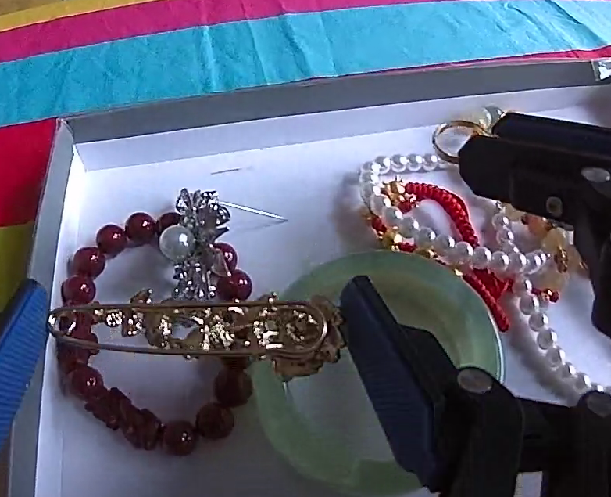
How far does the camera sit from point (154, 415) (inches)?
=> About 5.3 in.
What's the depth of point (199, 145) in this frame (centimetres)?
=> About 19.5 cm from the camera.
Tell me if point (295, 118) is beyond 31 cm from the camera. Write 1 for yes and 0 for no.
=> 0
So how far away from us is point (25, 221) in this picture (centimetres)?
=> It's 18.1 cm away.
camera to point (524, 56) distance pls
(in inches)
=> Maybe 10.1 in.
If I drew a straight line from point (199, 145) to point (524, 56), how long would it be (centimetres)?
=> They're about 20.3 cm apart.
